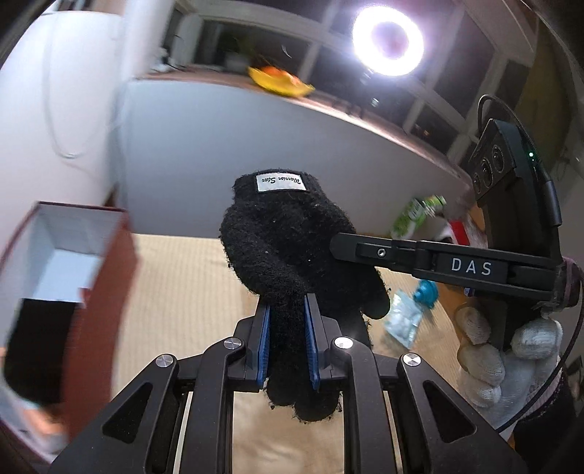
[INFO] camera range to pixel (222, 196): 0.701 m
[INFO] point-to-point distance pixel (398, 206)–pixel (163, 318): 0.958 m
[INFO] pixel (356, 318) depth estimate: 0.139 m
[INFO] measured depth of pixel (371, 248): 0.131 m
[INFO] pixel (398, 206) compared to pixel (163, 318), nearer: pixel (163, 318)
